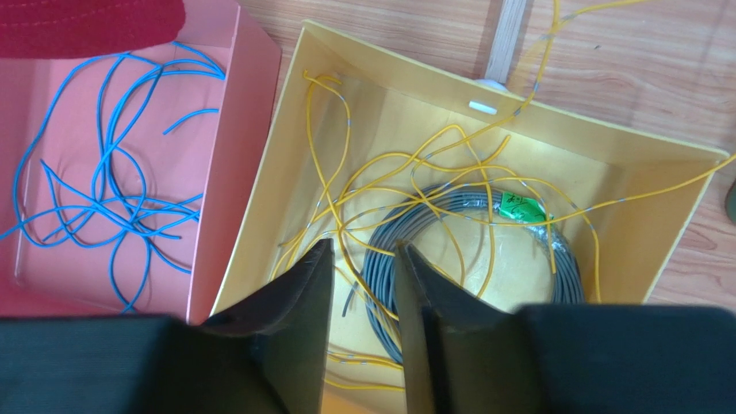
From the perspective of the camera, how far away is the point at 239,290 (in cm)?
20.3

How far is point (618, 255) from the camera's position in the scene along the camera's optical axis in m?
0.182

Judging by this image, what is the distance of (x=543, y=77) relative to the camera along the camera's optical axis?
0.211 m

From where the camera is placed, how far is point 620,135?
0.495 ft

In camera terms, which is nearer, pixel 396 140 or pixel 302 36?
pixel 302 36

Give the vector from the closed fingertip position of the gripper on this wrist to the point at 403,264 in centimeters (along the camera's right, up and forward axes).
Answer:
(1.3, 0.0, -3.9)

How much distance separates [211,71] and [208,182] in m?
0.102

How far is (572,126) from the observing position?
16.0 centimetres

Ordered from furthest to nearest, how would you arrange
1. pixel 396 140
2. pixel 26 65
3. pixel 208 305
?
pixel 26 65
pixel 396 140
pixel 208 305

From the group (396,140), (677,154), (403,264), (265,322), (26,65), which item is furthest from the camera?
(26,65)

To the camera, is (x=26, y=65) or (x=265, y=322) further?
(x=26, y=65)

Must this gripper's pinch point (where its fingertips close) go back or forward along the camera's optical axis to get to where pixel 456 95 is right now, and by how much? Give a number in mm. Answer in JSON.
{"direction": "forward", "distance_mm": 31}

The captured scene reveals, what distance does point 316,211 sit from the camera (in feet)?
0.762

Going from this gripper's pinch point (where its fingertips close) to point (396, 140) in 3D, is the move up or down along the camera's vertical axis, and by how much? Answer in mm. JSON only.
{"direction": "up", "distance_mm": 57}

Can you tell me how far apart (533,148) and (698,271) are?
0.362ft

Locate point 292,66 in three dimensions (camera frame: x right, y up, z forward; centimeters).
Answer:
(-3.3, 6.5, 17.3)

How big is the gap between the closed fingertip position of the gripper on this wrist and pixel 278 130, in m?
0.074

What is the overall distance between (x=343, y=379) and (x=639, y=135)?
0.668 feet

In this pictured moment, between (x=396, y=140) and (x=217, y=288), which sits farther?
(x=396, y=140)

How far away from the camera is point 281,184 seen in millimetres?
208

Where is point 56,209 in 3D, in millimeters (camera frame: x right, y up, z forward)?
(-213, -2, 255)

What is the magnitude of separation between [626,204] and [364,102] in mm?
155

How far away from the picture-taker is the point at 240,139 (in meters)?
0.202

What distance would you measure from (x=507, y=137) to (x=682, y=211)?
0.089m

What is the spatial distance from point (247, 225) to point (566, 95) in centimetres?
18.9

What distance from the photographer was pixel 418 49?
0.222 m

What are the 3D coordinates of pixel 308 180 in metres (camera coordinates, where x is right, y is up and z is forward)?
(-0.034, 0.016, 0.231)
